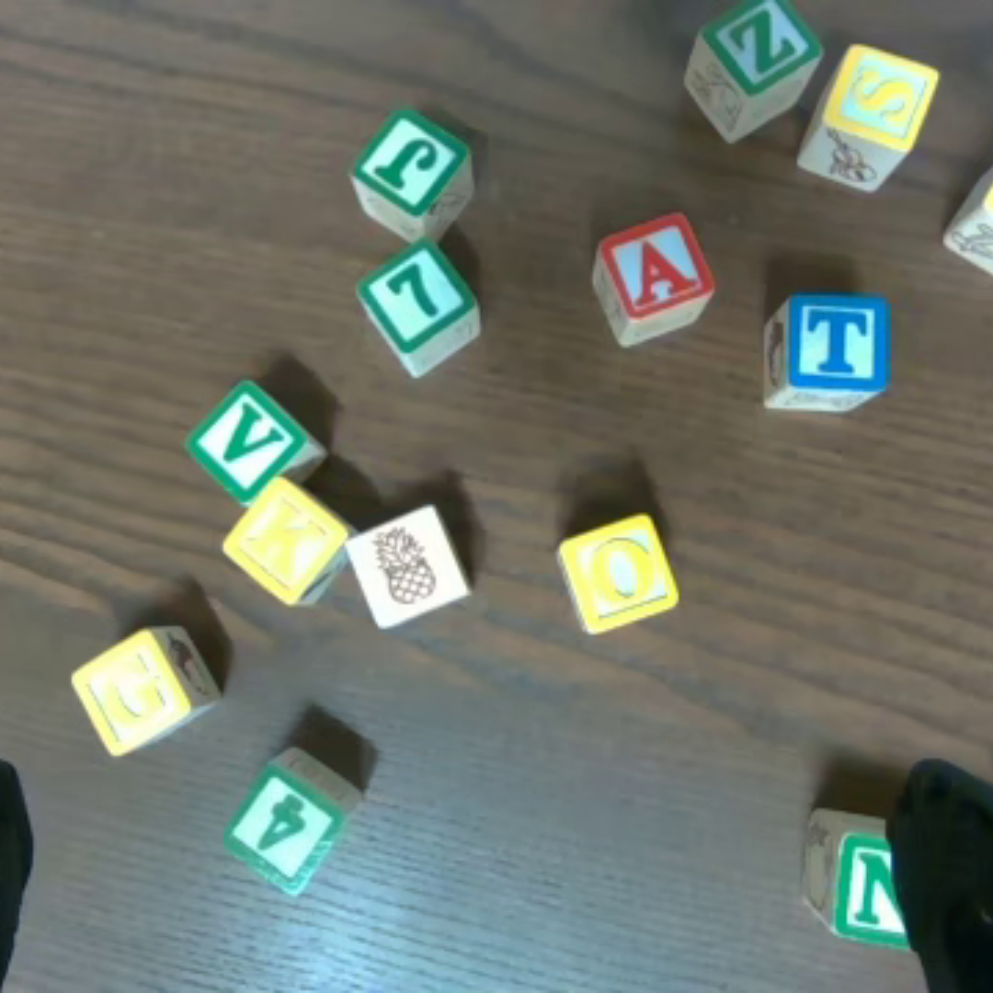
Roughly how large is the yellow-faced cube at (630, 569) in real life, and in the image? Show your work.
Actual size ≈ 3.1 cm
Edges: (569, 590), (666, 558)
Apparent size = √((666 − 569)² + (590 − 558)²) = 102 px
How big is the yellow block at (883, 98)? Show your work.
Actual size ≈ 3.0 cm
Edges: (835, 82), (926, 113)
Apparent size = √((926 − 835)² + (113 − 82)²) = 96 px
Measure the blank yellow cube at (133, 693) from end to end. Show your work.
Actual size ≈ 3.7 cm
Edges: (90, 719), (197, 656)
Apparent size = √((197 − 90)² + (719 − 656)²) = 124 px
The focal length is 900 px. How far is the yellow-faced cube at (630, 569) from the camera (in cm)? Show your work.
Depth = focal length × actual size ÷ apparent size = 900 × 3.1 ÷ 102 = 27.4 cm
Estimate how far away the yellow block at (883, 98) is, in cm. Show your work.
Depth = focal length × actual size ÷ apparent size = 900 × 3.0 ÷ 96 = 28.1 cm
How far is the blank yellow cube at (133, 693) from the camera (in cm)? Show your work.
Depth = focal length × actual size ÷ apparent size = 900 × 3.7 ÷ 124 = 26.9 cm
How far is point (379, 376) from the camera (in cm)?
31.9
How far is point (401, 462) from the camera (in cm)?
31.4
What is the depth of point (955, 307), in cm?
30.6
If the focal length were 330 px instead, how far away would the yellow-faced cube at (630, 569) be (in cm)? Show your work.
Depth = focal length × actual size ÷ apparent size = 330 × 3.1 ÷ 102 = 10.0 cm
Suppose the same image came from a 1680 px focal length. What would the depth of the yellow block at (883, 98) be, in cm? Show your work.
Depth = focal length × actual size ÷ apparent size = 1680 × 3.0 ÷ 96 = 52.5 cm
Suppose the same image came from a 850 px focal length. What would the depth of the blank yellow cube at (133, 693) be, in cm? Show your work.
Depth = focal length × actual size ÷ apparent size = 850 × 3.7 ÷ 124 = 25.4 cm
